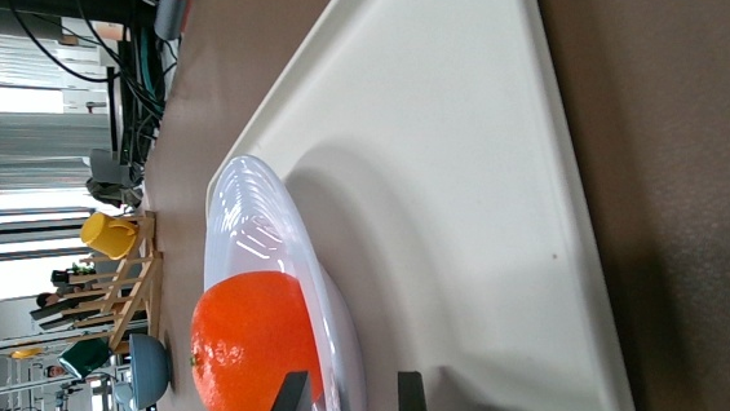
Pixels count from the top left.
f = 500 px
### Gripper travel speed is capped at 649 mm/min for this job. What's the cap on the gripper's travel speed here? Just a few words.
649 mm/min

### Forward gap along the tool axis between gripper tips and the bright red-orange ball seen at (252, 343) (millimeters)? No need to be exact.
Roughly 40 mm.

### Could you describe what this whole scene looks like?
The view is turned on its side and shows a brown tabletop with a large white tray and a pale, shiny dish holding a round orange fruit. Behind it are a wooden rack with a yellow mug, some other dishes and a tangle of dark cables. Bright windows and curtains are visible in the background.

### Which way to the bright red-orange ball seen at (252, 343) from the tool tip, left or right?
Easy: left.

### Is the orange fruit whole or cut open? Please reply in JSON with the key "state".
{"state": "whole"}

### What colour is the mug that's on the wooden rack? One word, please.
Yellow

